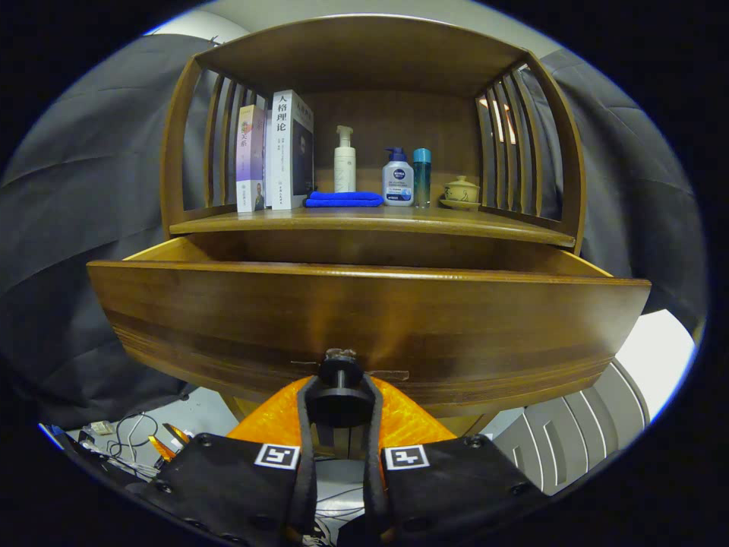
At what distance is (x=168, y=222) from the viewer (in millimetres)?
264

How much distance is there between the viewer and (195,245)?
0.284 meters

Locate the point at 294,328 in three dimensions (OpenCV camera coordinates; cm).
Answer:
(-4.2, 3.8, 14.3)

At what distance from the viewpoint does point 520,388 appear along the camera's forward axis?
14.9 centimetres

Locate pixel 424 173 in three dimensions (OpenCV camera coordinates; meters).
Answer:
(0.121, -0.226, 0.446)

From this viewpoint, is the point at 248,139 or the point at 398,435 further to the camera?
the point at 248,139

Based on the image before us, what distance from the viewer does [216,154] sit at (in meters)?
0.356

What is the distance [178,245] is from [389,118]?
540 mm

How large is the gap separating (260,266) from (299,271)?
0.024m

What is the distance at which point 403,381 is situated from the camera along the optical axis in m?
0.155

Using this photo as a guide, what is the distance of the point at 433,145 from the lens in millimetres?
503

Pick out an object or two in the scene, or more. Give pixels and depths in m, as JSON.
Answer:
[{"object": "white pump bottle", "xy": [345, 159], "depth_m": 0.438}, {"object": "small lidded cup", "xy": [462, 191], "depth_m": 0.449}, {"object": "wooden drawer", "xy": [371, 318], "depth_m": 0.137}, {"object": "folded blue cloth", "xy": [343, 198], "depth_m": 0.415}, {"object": "countertop", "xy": [371, 220], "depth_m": 0.249}, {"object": "blue-capped pump bottle", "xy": [398, 178], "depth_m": 0.445}]

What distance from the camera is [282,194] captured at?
38.1 cm

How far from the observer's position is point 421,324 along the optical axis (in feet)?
0.452

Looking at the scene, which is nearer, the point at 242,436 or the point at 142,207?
the point at 242,436

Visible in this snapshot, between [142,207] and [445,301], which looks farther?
[142,207]

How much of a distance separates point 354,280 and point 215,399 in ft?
3.784

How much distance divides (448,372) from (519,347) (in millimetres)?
56
